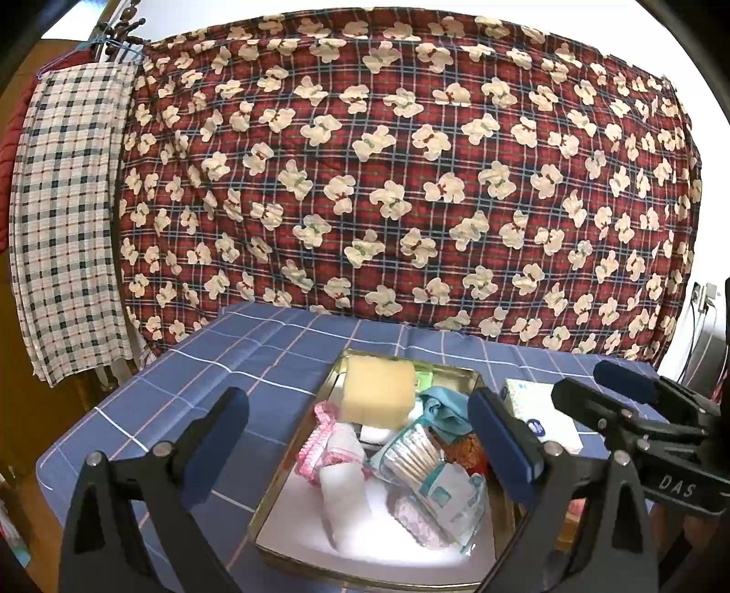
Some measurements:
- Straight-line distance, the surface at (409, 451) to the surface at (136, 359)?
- 972 millimetres
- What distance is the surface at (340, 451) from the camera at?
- 213 millimetres
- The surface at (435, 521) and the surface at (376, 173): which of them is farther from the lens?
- the surface at (376, 173)
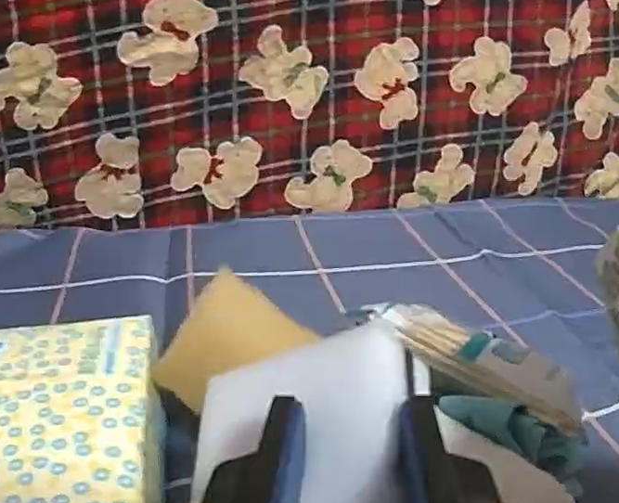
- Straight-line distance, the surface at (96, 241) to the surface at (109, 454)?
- 291 millimetres
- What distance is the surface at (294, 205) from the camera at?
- 490 millimetres
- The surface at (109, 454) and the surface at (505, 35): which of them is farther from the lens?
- the surface at (505, 35)
